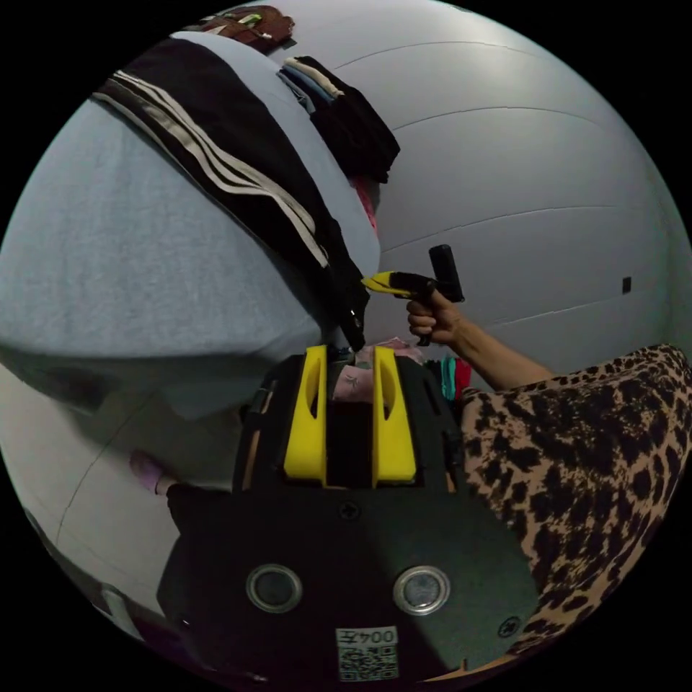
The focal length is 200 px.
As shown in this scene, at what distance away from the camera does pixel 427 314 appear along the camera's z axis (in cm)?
33.3
